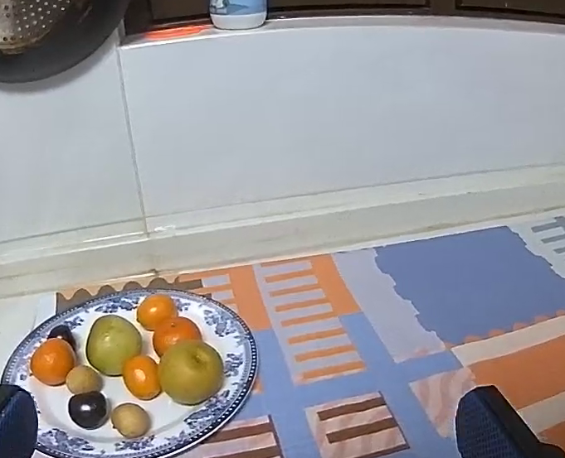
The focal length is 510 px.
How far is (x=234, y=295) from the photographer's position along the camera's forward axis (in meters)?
0.501

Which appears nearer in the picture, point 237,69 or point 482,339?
point 482,339

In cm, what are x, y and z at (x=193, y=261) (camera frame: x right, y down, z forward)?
(-9.7, 3.5, 55.3)

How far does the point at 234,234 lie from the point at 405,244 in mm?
194

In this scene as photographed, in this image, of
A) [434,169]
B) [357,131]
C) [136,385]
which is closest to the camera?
[136,385]

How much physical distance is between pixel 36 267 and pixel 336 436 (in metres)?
0.368

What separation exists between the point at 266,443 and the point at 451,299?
0.242m

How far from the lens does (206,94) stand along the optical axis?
1.617 feet

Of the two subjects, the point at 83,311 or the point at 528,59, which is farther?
the point at 528,59

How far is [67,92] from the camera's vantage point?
45.6 centimetres

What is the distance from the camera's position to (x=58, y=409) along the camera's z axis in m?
0.355

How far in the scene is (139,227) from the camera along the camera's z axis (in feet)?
1.762

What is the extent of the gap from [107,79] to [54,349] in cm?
25.9

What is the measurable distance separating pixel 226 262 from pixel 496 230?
329 millimetres

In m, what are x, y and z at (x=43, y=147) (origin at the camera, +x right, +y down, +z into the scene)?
(-0.240, -0.084, 0.472)

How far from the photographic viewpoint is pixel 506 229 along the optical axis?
0.595 meters

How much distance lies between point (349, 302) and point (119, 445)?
252mm

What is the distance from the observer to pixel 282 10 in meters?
0.538

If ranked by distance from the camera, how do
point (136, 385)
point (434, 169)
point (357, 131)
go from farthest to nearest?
1. point (434, 169)
2. point (357, 131)
3. point (136, 385)

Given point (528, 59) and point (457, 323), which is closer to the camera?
point (457, 323)

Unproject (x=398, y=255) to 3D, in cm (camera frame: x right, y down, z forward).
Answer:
(12.8, 2.9, 55.1)

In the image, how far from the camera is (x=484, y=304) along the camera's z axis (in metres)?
0.468

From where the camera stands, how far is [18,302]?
0.502 meters
